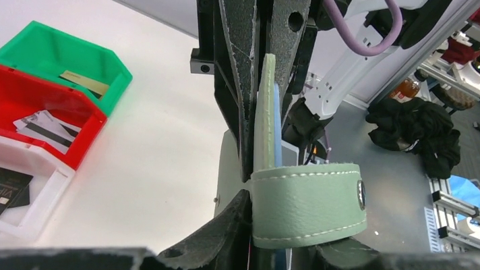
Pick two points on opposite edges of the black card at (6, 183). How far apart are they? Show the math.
True size ≈ 6.7 cm
Edge pixels: (3, 211), (8, 169)
Apparent size = √((8 - 3)² + (211 - 169)²) = 42 px
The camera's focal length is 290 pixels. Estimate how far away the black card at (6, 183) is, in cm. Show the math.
Depth = focal length × true size / apparent size = 290 × 6.7 / 42 = 46.3 cm
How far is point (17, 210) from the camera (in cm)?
43.8
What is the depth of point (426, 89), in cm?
112.5
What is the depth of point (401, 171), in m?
0.852
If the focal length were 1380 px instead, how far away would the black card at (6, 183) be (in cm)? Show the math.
Depth = focal length × true size / apparent size = 1380 × 6.7 / 42 = 220.1 cm
